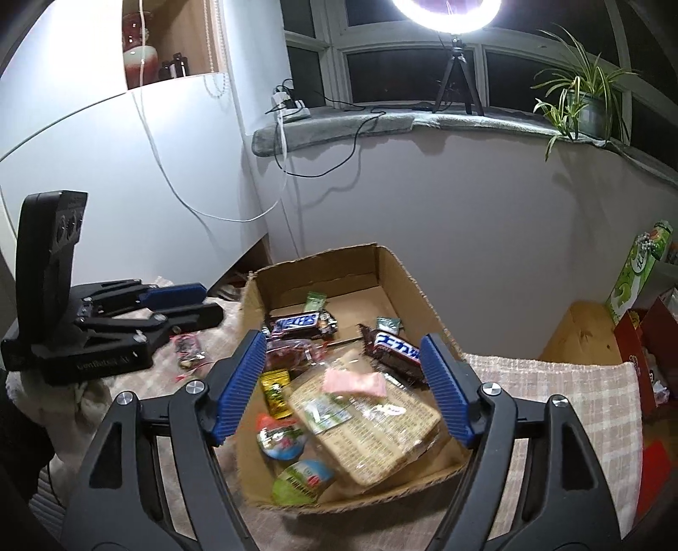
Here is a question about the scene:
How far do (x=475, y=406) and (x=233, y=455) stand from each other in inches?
8.80

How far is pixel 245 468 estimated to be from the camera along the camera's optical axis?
129mm

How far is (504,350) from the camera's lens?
72.3cm

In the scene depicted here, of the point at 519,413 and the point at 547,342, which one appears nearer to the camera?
the point at 519,413

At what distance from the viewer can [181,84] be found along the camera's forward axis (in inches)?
15.63

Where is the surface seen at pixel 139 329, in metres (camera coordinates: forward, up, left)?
(0.114, -0.036, 0.117)

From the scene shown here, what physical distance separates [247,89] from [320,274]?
61.9 cm

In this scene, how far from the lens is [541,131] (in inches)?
14.15

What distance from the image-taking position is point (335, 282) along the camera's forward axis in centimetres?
33.1

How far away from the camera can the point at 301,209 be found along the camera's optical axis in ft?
2.332

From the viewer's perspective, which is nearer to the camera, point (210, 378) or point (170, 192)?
point (210, 378)

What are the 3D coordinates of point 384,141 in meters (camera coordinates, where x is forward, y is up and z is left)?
(0.519, 0.275, -0.096)

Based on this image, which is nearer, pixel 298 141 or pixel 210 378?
pixel 210 378

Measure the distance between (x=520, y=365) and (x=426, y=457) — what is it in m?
0.138

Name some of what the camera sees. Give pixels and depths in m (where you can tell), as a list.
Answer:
- red-wrapped snack (189, 347): 0.260 m
- big cracker pack (373, 428): 0.161 m
- potted plant (589, 106)
- blurred pink packet (354, 381): 0.185 m
- tripod (456, 64): 0.409 m
- green juice carton (635, 271)

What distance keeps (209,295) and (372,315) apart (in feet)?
1.965

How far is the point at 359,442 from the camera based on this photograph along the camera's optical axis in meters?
0.154

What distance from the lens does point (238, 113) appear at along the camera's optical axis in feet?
1.922
